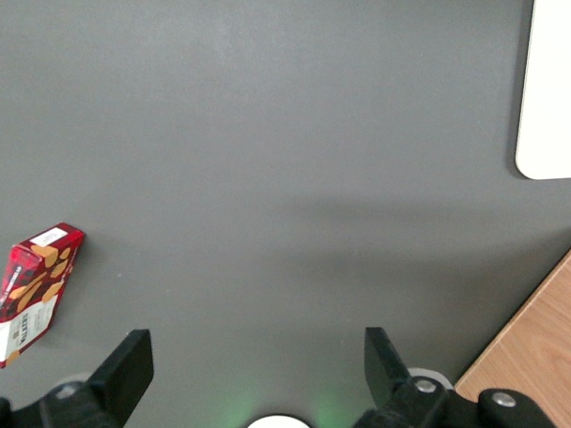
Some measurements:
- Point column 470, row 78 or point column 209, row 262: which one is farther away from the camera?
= point column 209, row 262
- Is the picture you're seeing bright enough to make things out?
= Yes, it's adequately lit
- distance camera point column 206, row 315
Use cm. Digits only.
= 61.8
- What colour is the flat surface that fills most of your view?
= Grey
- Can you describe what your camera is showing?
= I see a mostly bare grey surface with a red snack box at the left, a white rounded-corner object at the upper right, a wood-grained piece at the lower right, and my black gripper fingers along the bottom.
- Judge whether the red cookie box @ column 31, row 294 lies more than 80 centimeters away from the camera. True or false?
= False
